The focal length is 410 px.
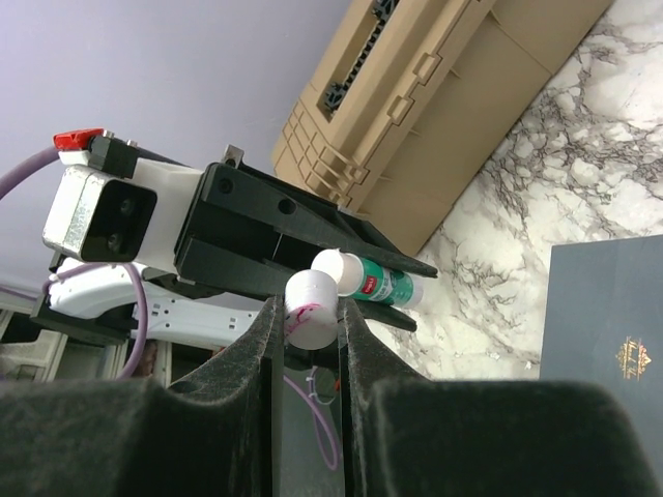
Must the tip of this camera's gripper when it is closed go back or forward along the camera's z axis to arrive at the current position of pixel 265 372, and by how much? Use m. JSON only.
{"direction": "back", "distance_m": 0.066}

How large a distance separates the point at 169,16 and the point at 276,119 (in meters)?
0.229

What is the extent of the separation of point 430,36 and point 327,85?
0.546ft

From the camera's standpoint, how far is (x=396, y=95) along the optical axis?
43.9cm

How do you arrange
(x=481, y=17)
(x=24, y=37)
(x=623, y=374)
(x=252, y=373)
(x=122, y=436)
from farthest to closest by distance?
(x=24, y=37) > (x=481, y=17) > (x=623, y=374) > (x=252, y=373) > (x=122, y=436)

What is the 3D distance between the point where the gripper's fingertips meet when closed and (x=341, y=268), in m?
0.026

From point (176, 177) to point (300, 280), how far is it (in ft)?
0.389

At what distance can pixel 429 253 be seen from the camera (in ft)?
1.964

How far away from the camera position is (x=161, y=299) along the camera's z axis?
21.46 inches

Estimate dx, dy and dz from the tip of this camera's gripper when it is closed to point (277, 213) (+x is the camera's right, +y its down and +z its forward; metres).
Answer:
(-0.024, -0.039, 0.060)

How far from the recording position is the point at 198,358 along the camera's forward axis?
9.877ft

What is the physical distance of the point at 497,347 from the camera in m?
0.459

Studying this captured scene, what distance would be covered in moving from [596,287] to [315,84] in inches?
17.02

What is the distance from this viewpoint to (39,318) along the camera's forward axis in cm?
44.4

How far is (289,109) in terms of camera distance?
74.4 centimetres

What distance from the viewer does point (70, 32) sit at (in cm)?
59.6

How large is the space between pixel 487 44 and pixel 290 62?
37.3 cm

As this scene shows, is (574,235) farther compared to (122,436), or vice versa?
(574,235)

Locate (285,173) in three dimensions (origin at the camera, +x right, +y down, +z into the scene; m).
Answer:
(-0.069, -0.110, 0.572)

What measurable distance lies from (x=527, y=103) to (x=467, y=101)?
0.307ft

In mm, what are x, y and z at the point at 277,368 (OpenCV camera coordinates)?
(-12, 24, 84)

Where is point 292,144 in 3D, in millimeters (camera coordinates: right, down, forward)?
(-60, -153, 581)

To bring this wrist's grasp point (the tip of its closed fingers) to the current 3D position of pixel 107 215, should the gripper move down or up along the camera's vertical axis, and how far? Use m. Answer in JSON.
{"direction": "up", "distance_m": 0.036}

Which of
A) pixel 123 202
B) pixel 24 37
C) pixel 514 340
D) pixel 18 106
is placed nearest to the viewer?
pixel 123 202

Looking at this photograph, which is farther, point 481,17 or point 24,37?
point 24,37

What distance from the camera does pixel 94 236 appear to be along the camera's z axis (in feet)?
0.611

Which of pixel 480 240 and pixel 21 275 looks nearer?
pixel 480 240
